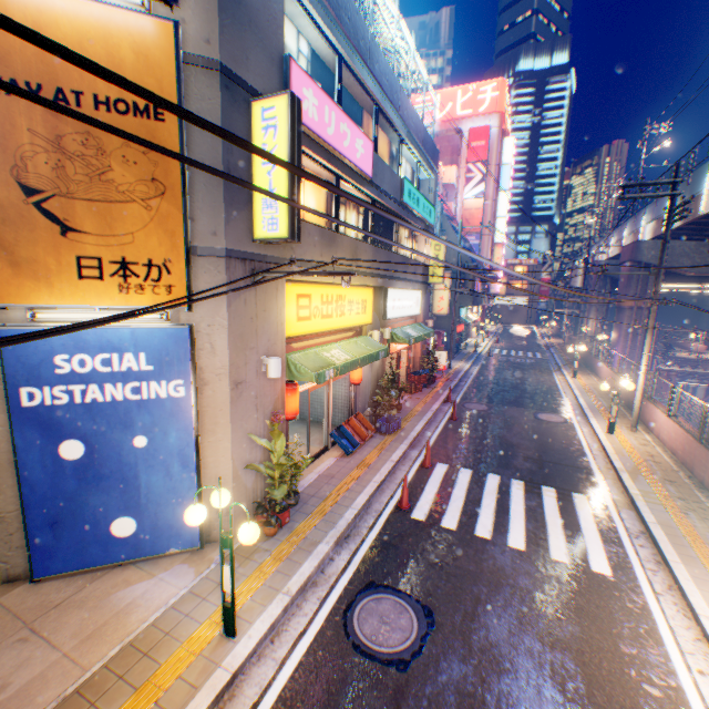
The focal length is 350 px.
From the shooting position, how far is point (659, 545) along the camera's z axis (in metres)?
7.55

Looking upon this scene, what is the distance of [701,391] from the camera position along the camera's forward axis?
101ft

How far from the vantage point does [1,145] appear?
4.99 metres

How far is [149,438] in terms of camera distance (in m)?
6.29

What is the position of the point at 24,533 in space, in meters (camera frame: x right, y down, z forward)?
(-5.65, 3.07, 6.08)

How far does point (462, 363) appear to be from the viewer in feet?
88.9

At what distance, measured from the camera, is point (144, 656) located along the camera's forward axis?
4961mm

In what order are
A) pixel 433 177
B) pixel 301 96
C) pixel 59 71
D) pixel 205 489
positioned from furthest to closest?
pixel 433 177, pixel 301 96, pixel 205 489, pixel 59 71

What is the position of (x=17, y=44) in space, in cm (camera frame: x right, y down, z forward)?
(-464, -426, 488)

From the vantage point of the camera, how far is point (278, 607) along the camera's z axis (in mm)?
5789

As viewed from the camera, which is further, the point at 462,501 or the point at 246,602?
the point at 462,501

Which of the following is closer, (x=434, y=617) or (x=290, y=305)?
(x=434, y=617)

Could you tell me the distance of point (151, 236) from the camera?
579 centimetres

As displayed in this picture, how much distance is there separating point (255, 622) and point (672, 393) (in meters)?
14.7

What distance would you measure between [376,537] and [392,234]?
41.6 feet

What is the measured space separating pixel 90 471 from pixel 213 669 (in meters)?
3.68

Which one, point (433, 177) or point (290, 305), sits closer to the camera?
point (290, 305)

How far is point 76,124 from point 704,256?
106 feet

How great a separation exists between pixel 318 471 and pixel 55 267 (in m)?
7.58

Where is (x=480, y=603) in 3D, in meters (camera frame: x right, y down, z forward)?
(2.21, 4.38, 6.24)

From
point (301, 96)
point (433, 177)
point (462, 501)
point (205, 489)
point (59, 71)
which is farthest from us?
point (433, 177)

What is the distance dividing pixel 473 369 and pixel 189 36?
24.3 metres

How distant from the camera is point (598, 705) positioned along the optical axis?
4.73 meters
